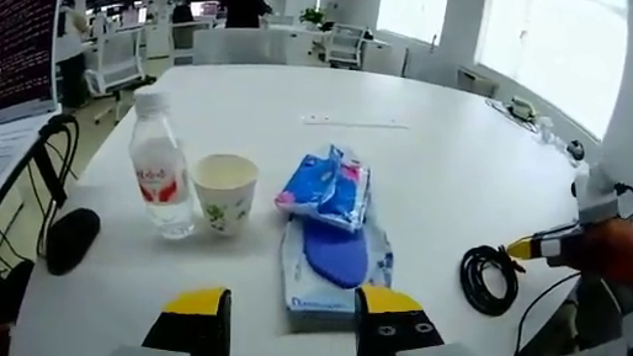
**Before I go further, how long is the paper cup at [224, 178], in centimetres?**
8.9 cm.

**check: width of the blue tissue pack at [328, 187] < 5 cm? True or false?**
False.

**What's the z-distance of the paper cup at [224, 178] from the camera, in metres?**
0.280 m.

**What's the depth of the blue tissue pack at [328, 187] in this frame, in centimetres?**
32.3 cm.

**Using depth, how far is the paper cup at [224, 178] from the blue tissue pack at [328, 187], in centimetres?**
12.7 cm.

